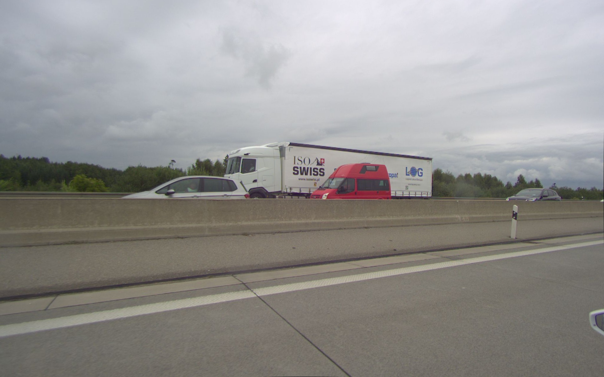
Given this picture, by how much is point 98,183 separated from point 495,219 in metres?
29.5

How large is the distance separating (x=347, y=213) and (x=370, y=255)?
106 inches

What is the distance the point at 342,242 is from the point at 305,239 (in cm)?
95

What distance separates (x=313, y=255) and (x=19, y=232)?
5716 millimetres

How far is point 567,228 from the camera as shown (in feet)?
42.8

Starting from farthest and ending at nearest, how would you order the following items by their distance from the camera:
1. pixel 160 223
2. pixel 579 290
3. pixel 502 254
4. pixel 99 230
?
pixel 502 254, pixel 160 223, pixel 99 230, pixel 579 290

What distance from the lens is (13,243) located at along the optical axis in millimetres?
5763

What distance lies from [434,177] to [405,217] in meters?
17.1

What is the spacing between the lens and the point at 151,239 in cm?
678

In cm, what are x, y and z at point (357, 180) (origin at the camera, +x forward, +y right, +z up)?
(1874, 321, 59)

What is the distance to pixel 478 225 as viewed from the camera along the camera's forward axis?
11.8 meters

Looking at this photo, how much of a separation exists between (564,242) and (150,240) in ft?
38.6

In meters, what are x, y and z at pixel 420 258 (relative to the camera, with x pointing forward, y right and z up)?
(6.90, 2.58, -1.44)

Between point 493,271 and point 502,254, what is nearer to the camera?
point 493,271

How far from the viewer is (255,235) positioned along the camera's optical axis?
780 centimetres

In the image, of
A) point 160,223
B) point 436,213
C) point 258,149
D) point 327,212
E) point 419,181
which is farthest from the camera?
point 419,181

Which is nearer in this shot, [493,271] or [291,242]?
[493,271]

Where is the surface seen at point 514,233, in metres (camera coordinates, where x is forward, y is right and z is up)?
(11.00, 7.47, -1.47)

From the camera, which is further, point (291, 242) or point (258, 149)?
point (258, 149)

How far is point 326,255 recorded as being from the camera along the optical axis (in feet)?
22.6

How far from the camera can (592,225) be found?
566 inches

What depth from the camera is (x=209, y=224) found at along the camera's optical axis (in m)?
7.62

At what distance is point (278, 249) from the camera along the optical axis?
22.9ft
